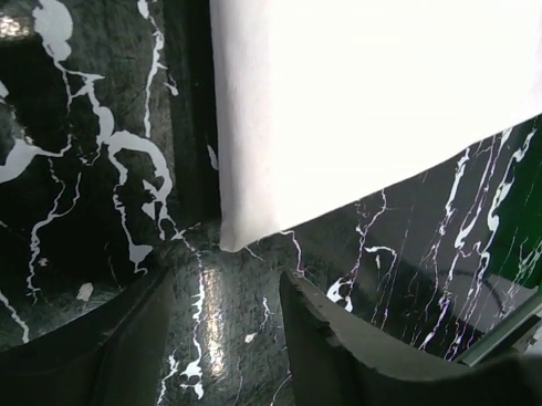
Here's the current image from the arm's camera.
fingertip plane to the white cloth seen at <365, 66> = 0.061m
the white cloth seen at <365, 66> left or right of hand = right
